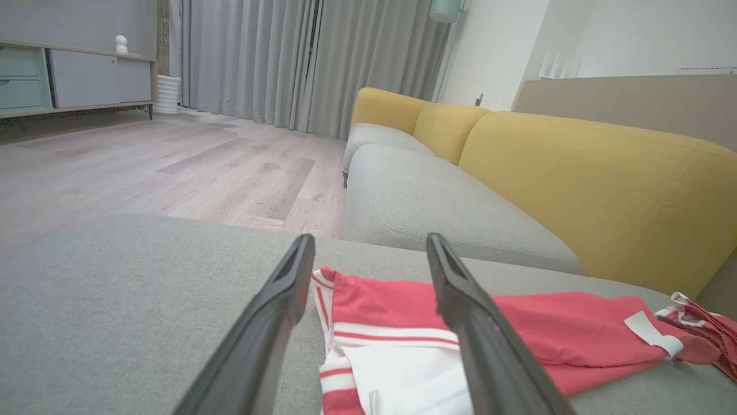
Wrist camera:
From where the camera is, is the spot at column 379, row 197 the more distant one compared to the spot at column 137, row 22?
No.
how far away is the spot at column 277, row 55 from the camera in this shot
Give it in meters.
3.18 metres.
depth of the spot at column 334, row 130
Give it in meters.
3.56 metres.
